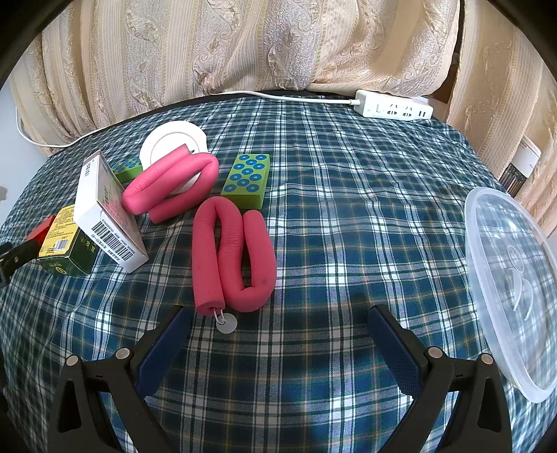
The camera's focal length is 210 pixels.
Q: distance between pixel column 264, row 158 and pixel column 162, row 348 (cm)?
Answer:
16.6 centimetres
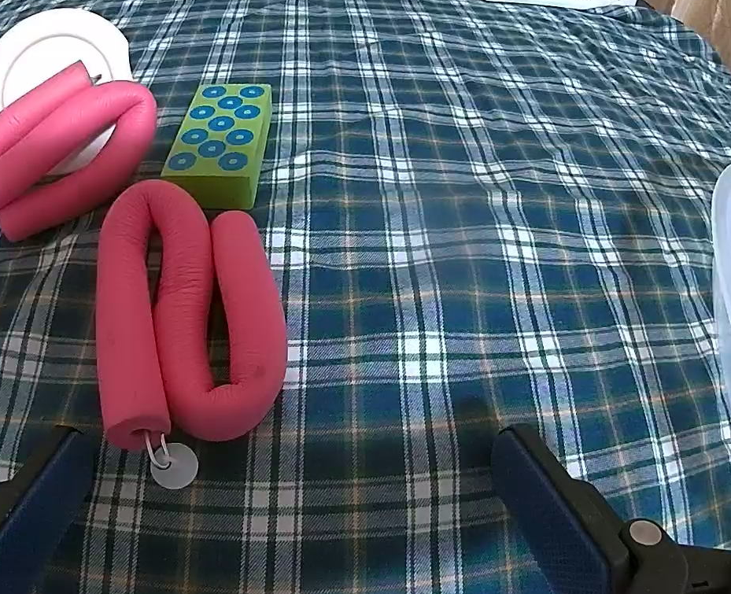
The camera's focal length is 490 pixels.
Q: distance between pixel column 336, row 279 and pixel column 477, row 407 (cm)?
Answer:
5.6 centimetres
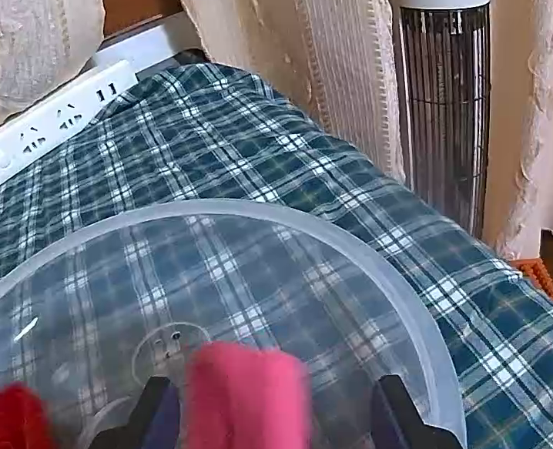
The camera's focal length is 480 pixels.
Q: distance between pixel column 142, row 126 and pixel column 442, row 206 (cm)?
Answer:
44.2 centimetres
